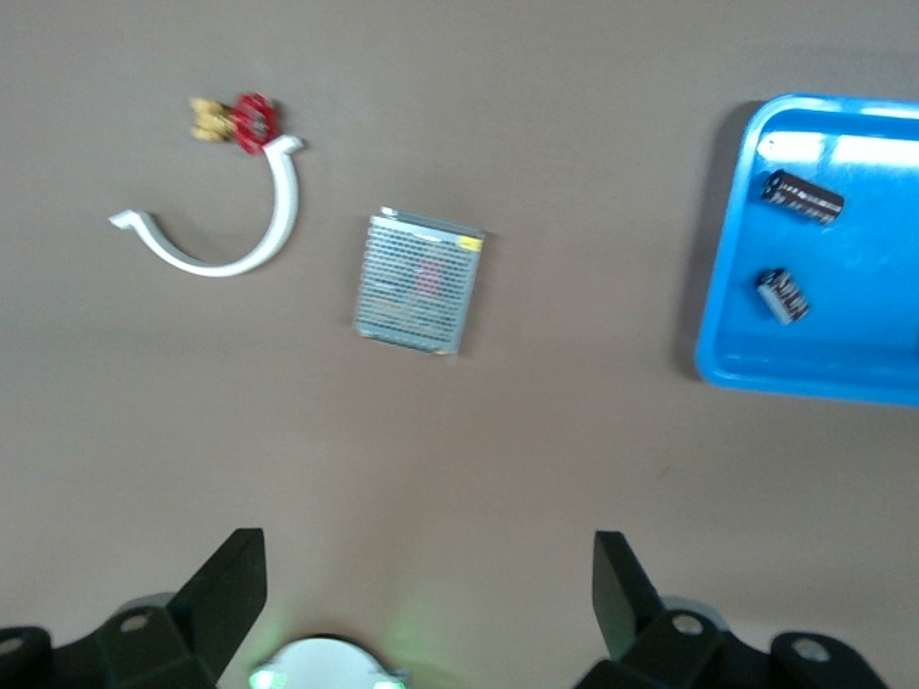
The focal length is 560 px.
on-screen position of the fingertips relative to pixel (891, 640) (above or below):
above
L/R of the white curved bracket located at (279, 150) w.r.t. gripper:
left
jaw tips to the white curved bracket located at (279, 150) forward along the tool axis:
35.7 centimetres
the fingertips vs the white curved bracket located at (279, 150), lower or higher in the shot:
lower
